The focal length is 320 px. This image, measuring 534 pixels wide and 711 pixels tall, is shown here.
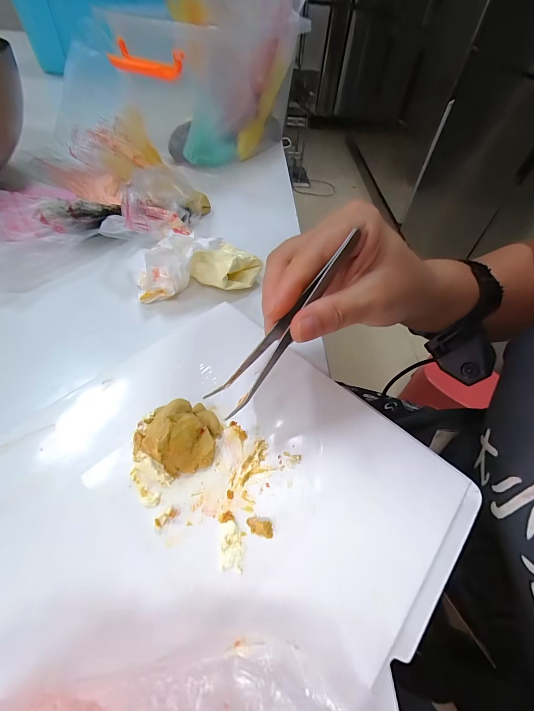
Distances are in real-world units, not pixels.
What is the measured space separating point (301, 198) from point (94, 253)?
2.302m

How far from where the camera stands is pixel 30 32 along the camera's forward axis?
79.7 centimetres

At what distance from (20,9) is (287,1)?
31.02 inches

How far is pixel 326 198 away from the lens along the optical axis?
2.407 m

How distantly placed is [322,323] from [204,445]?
93 millimetres

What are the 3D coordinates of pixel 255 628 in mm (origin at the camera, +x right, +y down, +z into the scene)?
(-5, 116, 133)

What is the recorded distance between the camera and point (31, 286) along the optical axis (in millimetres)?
291

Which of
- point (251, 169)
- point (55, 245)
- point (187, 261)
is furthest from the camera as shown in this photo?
point (251, 169)

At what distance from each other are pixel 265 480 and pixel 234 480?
0.017m

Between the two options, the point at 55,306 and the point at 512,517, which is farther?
the point at 55,306

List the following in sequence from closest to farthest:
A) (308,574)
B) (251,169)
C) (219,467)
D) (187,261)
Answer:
(308,574) → (219,467) → (187,261) → (251,169)

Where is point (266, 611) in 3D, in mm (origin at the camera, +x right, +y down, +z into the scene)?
(0, 113, 139)

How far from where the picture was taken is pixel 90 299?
0.965ft

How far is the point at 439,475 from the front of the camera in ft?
0.613

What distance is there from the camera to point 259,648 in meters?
0.121

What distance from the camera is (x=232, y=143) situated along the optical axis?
498 mm

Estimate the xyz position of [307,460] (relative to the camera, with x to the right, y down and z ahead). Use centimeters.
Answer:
(2.4, 6.2, 18.5)

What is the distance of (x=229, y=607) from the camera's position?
0.138m

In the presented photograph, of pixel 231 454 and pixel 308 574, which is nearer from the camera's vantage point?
pixel 308 574

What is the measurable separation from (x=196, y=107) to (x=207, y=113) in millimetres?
18

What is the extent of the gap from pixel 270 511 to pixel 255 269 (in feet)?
0.704

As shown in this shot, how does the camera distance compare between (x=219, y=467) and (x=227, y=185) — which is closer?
(x=219, y=467)

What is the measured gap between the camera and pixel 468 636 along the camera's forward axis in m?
0.239
